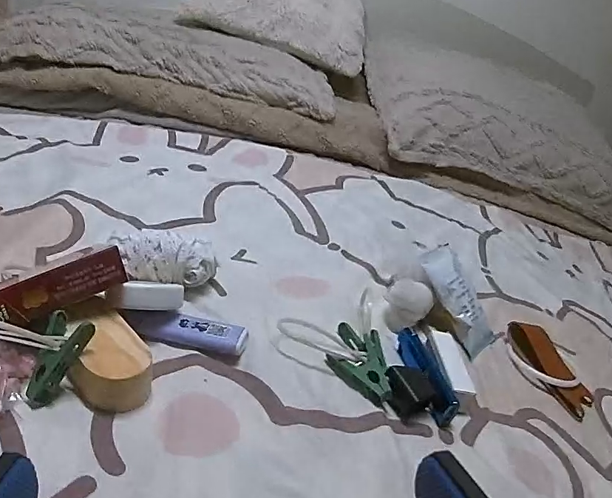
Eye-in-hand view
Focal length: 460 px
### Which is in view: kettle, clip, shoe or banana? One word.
Clip

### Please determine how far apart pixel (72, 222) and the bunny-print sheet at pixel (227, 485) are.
about 288 mm

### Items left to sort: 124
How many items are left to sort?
There are 124 items left to sort.

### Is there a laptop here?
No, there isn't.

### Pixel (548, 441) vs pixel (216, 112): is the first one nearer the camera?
yes

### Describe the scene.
Small household items lie in two loose groups on a bed with a cartoon-print sheet. They include green clips with pale cords, a dark red box, a bundle of white yarn or cord and a pale tube. Textured beige and off-white pillows or cushions rest at the back.

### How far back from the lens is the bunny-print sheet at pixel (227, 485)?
about 188 mm

